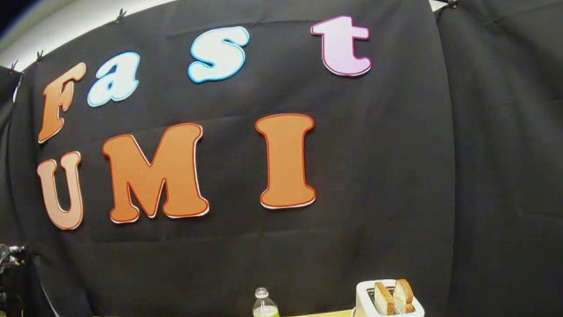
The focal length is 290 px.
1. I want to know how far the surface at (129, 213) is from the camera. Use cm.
It's 83.2 centimetres away.
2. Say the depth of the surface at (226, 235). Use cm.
That's 82.1 centimetres.
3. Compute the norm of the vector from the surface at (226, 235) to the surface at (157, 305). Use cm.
roughly 40.6 centimetres
